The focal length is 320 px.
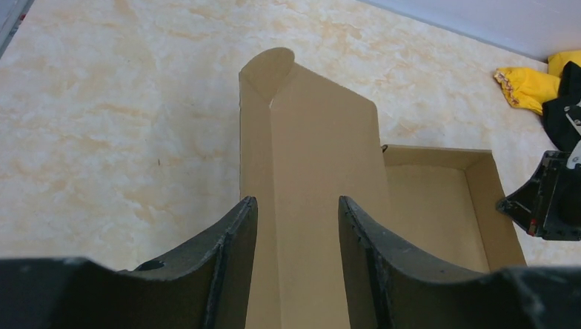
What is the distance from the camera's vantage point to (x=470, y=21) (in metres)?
0.64

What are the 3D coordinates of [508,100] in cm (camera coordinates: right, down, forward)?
(41.7, -12.3, 59.7)

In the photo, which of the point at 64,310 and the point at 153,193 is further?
the point at 153,193

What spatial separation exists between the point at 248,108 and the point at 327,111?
96 millimetres

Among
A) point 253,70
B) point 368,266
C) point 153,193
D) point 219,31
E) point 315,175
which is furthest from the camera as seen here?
point 219,31

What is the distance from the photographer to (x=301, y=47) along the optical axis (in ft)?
1.70

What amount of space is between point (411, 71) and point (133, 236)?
50.4 centimetres

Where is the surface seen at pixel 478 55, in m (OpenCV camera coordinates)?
(0.375, -0.217, 0.624)

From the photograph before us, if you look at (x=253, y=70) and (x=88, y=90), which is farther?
(x=88, y=90)

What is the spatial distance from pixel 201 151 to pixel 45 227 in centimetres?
18.5

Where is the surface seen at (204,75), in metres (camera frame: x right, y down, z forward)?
(-0.123, -0.127, 0.457)

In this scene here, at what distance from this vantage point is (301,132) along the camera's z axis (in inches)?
11.89

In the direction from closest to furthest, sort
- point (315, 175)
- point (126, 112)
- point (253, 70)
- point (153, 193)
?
point (253, 70) → point (315, 175) → point (153, 193) → point (126, 112)

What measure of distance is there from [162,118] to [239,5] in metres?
0.23

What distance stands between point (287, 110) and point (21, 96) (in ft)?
1.09

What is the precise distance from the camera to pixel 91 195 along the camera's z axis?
36.7 cm

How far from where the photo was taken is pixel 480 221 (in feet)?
1.56

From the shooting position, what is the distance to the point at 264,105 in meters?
0.28

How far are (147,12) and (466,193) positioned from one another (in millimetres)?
556

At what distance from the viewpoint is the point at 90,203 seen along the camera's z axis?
1.195 feet

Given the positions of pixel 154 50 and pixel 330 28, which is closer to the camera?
pixel 154 50

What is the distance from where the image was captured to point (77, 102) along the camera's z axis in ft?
1.31

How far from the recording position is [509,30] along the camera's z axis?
2.120 ft
